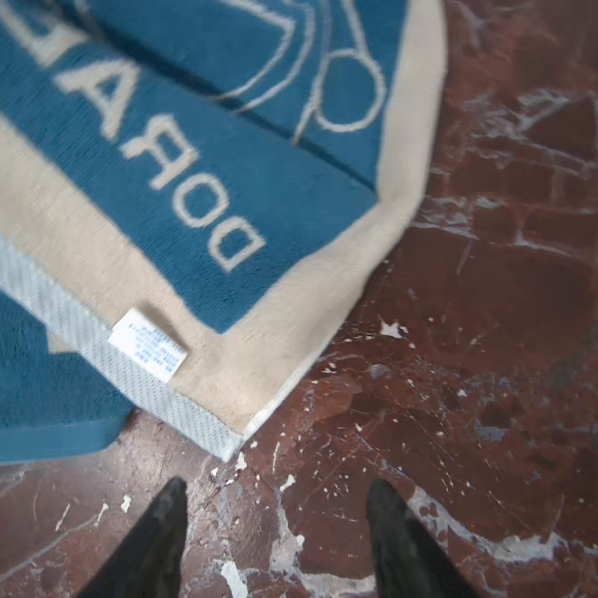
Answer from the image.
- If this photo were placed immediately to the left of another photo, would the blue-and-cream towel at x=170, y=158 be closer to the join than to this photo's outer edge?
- No
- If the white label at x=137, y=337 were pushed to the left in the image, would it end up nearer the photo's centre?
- No
